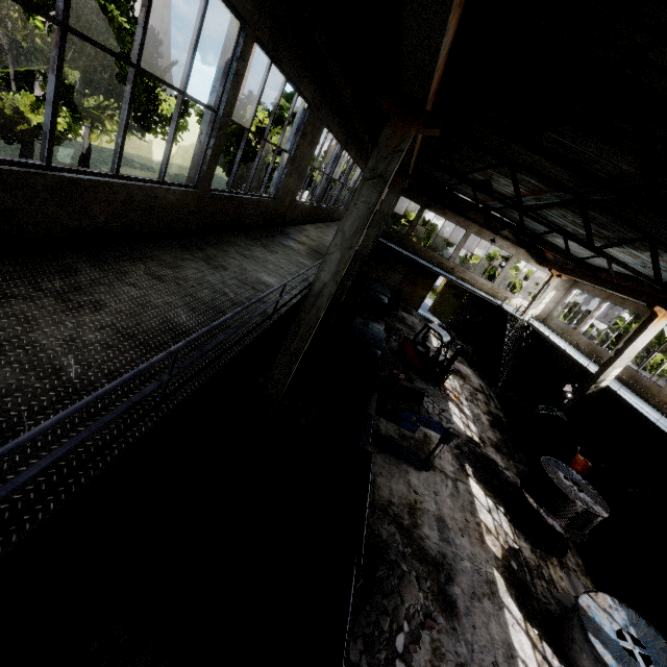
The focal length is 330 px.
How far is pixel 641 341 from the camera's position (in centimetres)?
1427

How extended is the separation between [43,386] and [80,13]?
17.2 metres

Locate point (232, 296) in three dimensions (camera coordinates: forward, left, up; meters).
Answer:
(5.18, 1.56, 0.58)

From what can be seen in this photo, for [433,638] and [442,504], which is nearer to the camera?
[433,638]

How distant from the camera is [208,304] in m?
4.61

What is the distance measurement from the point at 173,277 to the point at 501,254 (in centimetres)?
5180

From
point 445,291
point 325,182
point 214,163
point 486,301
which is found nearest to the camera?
point 214,163

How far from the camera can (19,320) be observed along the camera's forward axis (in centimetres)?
286

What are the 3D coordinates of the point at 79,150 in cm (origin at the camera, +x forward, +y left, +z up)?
(2552, 1942, 1399)

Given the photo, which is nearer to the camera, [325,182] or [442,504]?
[442,504]

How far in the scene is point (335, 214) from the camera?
20.5 meters

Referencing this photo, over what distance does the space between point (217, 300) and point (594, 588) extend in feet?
41.9

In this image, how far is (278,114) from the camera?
30.4 meters

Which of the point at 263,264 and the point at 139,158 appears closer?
the point at 263,264

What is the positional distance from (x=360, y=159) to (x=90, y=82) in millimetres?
12651

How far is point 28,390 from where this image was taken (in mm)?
2363

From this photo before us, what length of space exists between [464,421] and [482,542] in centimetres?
635

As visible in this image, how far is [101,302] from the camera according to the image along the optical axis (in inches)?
141

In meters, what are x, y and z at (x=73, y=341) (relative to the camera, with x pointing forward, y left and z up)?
(2.94, 2.29, -0.07)

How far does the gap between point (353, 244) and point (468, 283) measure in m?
23.9

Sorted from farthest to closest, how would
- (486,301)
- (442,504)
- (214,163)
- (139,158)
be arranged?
(139,158), (486,301), (442,504), (214,163)

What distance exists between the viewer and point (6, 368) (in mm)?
2430

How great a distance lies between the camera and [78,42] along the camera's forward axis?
1287cm
